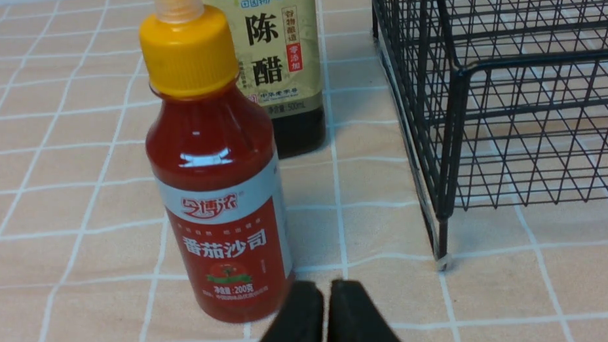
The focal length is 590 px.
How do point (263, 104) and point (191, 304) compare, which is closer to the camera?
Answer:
point (191, 304)
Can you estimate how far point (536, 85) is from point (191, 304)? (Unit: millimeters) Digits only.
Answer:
266
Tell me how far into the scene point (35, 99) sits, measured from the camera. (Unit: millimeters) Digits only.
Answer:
441
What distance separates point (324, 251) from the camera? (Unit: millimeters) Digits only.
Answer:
307
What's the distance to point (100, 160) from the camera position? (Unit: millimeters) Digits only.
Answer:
382
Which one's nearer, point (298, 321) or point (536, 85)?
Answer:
point (298, 321)
